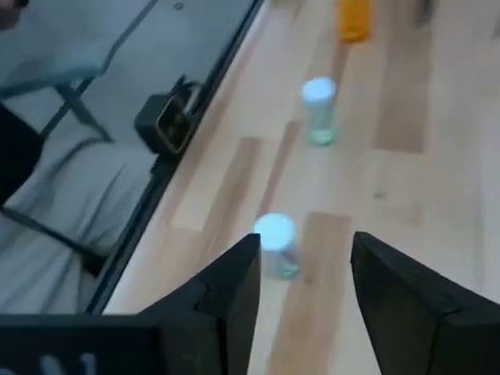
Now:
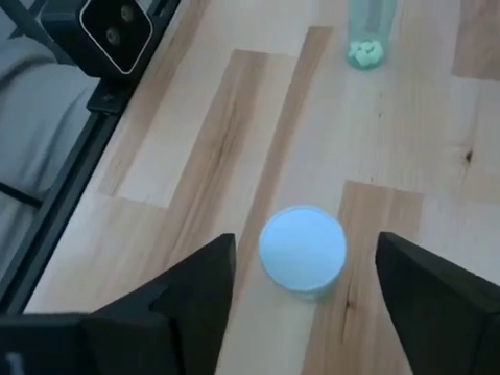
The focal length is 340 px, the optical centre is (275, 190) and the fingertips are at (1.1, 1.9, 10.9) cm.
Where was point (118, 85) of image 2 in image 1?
[169, 159]
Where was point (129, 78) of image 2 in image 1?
[178, 155]
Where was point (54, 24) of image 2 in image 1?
[144, 126]
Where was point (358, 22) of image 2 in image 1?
[317, 120]
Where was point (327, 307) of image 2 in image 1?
[295, 282]
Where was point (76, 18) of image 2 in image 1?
[155, 122]
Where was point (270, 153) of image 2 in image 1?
[264, 197]
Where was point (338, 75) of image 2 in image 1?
[306, 150]
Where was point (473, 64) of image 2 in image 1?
[386, 142]
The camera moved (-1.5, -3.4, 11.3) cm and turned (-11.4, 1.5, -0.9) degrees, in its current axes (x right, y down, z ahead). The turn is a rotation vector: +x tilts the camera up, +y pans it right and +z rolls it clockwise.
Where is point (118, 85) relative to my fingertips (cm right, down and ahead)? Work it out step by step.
Match in image 1: (169, 159)
Lens distortion: small
Corrected for the turn = (169, 159) rotated by (11.4, -1.5, 0.9) degrees = (156, 86)
Parallax in x = 156 − 118 = 38 px
Pixels from centre = 156 − 275 = -119 px
Depth = (focal length × move right − pixels from centre × move ahead) ÷ parallax = (340 × (-1.5) − (-119) × 11.3) ÷ 38 = (-510 − (-1344.7)) ÷ 38 = 834.7 ÷ 38 = 22.0 cm
Right of the camera ≈ -10.3 cm
Down from the camera ≈ -6.9 cm
From the fingertips = (right, down, depth) − fingertips = (-10.3, -6.9, 22.0) − (1.1, 1.9, 10.9) = (-11.4, -8.8, 11.1) cm
If I closed now, would that point be between the fingertips? no
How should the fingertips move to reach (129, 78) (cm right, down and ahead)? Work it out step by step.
Match in image 1: (178, 155)
Lens distortion: small
Corrected for the turn = (178, 155) rotated by (11.4, -1.5, 0.9) degrees = (165, 82)
Parallax in x = 165 − 129 = 36 px
Pixels from centre = 165 − 275 = -110 px
Depth = (focal length × move right − pixels from centre × move ahead) ÷ parallax = (340 × (-1.5) − (-110) × 11.3) ÷ 36 = (-510 − (-1243)) ÷ 36 = 733 ÷ 36 = 20.4 cm
Right of the camera = (x − centre x) × depth ÷ focal length = (129 − 275) × 20.4 ÷ 340 = -8.8 cm
Down from the camera = (y − centre y) × depth ÷ focal length = (78 − 190) × 20.4 ÷ 340 = -6.7 cm
From the fingertips = (right, down, depth) − fingertips = (-8.8, -6.7, 20.4) − (1.1, 1.9, 10.9) = (-9.9, -8.6, 9.5) cm
If I closed now, would that point be between the fingertips? no
